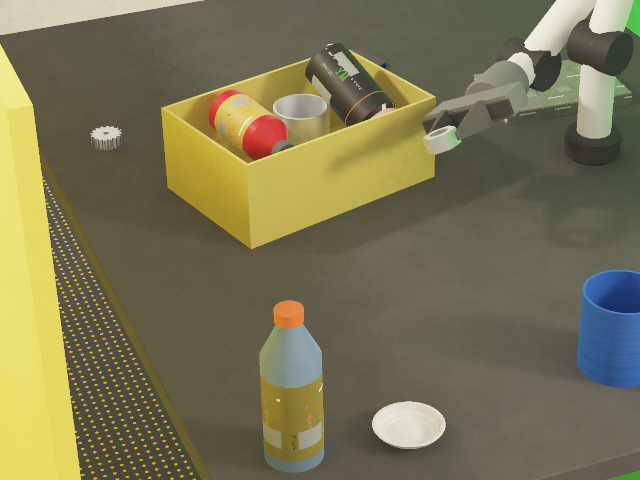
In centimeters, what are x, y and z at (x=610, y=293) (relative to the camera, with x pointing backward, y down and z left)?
(-181.1, 6.0, -32.6)

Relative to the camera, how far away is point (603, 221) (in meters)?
2.07

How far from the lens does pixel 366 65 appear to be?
87.46 inches

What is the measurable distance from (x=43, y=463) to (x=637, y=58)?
133.6cm

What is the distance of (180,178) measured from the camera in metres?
2.13

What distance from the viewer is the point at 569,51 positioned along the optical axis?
214.9 centimetres

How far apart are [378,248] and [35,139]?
2.784ft

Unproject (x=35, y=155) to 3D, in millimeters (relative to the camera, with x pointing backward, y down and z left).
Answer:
(-1245, -65, 219)

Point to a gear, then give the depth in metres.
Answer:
(106, 138), 2.264 metres

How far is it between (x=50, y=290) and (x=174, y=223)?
2.582 ft

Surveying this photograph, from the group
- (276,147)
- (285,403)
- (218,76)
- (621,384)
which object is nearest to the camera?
(285,403)

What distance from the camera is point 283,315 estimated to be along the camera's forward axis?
1.58 metres

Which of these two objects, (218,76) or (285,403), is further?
(218,76)

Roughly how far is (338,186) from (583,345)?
0.44 metres

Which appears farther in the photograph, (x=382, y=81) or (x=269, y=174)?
(x=382, y=81)

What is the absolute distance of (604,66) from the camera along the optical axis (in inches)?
83.24

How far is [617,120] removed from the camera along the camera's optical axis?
2.31 meters

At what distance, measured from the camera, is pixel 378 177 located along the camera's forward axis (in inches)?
83.44

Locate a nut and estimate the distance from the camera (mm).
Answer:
[441, 140], 1964 mm
